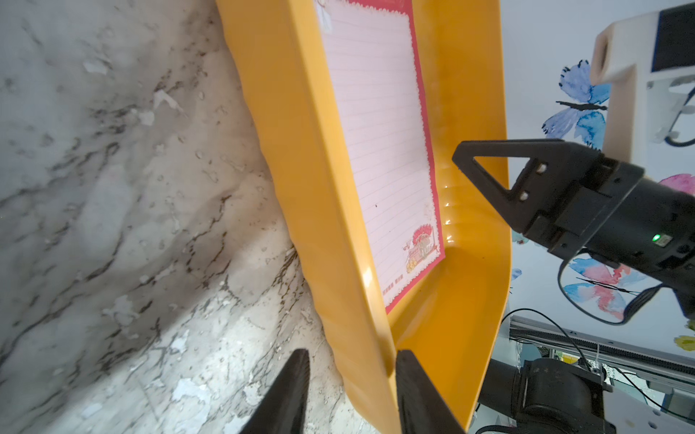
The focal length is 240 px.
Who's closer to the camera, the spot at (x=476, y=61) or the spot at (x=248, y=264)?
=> The spot at (x=248, y=264)
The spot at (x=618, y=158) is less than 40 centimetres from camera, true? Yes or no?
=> Yes
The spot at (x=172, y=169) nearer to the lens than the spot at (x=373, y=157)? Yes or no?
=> Yes
